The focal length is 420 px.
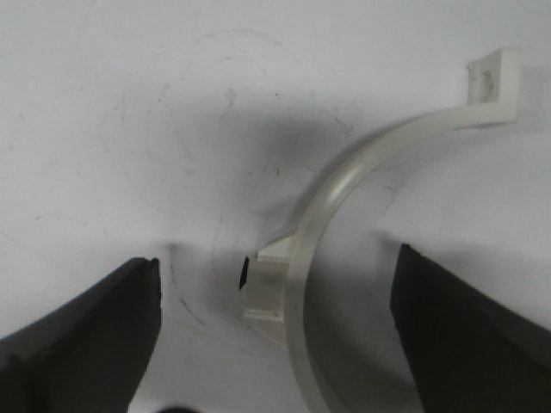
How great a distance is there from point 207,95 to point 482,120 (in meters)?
0.085

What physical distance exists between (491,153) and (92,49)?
0.449 feet

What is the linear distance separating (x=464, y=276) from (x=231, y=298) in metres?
0.079

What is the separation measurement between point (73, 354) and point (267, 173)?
0.084 m

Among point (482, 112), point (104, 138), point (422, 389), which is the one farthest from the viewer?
point (104, 138)

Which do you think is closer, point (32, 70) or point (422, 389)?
point (422, 389)

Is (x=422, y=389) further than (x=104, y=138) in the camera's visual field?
No

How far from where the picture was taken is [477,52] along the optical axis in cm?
14.1

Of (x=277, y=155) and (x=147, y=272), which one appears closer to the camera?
(x=147, y=272)

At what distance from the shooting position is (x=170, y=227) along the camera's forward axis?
14.3cm

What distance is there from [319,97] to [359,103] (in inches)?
0.53

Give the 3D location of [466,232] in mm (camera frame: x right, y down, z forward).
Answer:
(63, 15, 142)

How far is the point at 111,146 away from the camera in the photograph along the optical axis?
5.61 inches

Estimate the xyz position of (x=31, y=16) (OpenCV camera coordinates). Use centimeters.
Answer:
(-8.1, -5.7, 14.2)

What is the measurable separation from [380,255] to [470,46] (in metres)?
0.075

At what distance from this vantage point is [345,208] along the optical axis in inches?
5.62

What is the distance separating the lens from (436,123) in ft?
0.405

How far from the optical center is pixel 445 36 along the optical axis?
0.140 metres

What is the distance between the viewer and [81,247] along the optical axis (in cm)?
14.4

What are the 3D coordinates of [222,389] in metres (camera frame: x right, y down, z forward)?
(-0.018, 0.069, 0.145)

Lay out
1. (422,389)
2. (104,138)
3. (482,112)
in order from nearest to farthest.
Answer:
1. (422,389)
2. (482,112)
3. (104,138)

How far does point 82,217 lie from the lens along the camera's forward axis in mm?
143

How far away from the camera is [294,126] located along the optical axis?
142 mm
